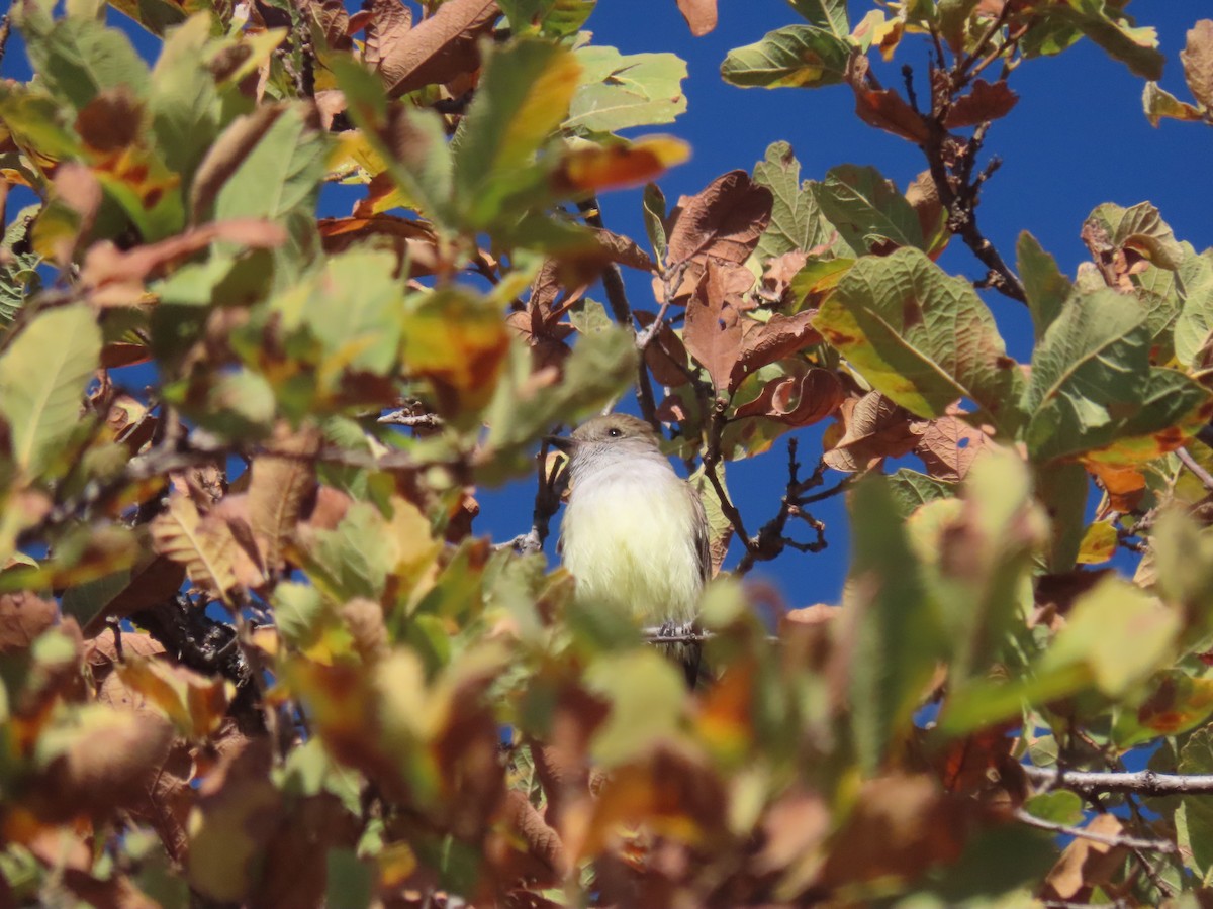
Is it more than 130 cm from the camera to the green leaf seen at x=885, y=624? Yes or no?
No
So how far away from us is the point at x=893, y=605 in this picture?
53.4 cm
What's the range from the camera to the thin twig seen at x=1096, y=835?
73.5 cm
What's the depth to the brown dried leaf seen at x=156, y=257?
65.8 cm
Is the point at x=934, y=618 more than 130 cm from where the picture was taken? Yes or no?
No
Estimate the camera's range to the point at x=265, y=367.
63.3 cm
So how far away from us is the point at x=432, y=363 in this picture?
64.2 cm
